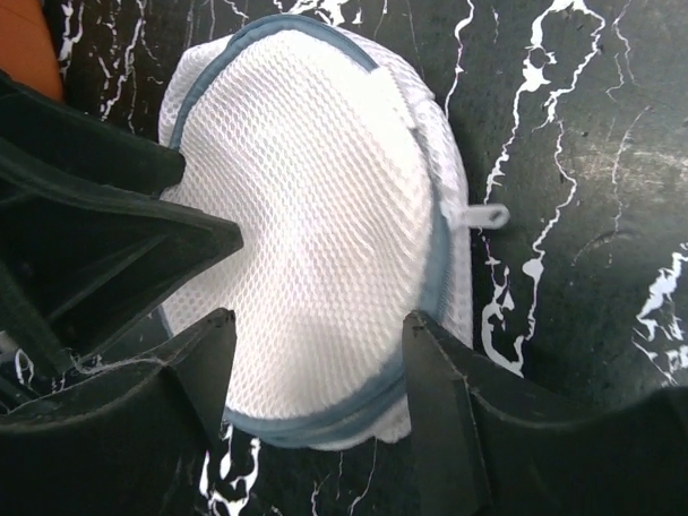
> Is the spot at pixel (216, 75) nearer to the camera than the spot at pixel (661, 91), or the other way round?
spot at pixel (661, 91)
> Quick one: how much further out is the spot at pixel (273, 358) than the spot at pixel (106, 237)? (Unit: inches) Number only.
1.5
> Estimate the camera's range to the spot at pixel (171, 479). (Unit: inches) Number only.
3.7
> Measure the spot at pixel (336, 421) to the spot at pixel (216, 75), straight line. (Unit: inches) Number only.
5.9
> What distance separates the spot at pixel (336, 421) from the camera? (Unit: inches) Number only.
6.9
